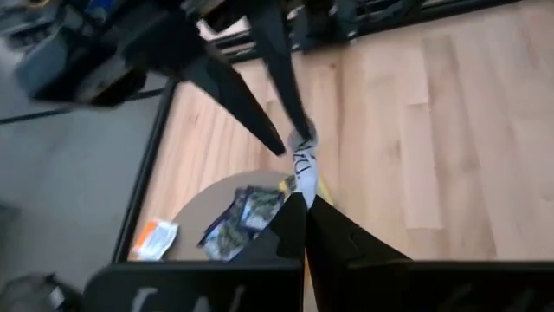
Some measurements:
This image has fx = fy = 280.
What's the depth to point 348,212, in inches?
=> 15.8 inches
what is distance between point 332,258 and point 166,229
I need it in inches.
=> 19.4 inches
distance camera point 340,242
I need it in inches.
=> 2.6 inches
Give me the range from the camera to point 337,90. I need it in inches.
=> 19.4 inches
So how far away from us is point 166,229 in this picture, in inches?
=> 19.6 inches
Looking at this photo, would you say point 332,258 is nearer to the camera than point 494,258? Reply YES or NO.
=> YES
